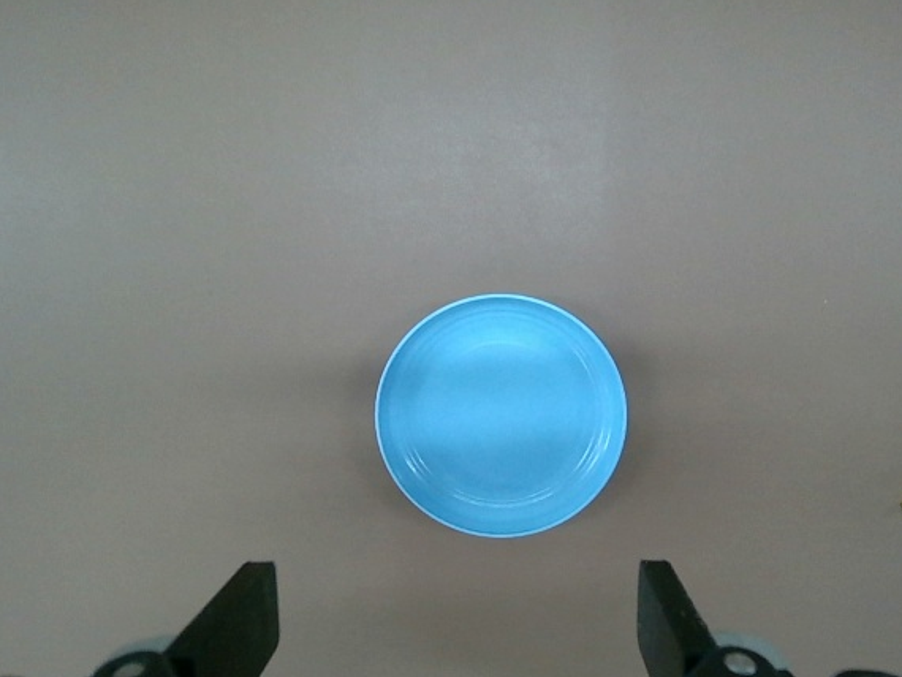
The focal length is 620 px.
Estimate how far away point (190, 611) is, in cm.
53.5
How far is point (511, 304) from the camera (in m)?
0.477
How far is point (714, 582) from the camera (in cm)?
53.0
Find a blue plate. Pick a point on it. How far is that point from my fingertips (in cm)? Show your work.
Where the fingertips would meet: at (460, 573), depth ≈ 16.4 cm
Blue plate: at (502, 405), depth ≈ 50.3 cm
Ahead = object depth − fingertip depth = 50.3 − 16.4 = 33.9 cm
Right of the fingertips ≈ 1.3 cm
Down from the fingertips ≈ -1.0 cm
Distance = √(ahead² + right² + down²) = √(33.9² + 1.3² + (-1.0)²) = 33.9 cm
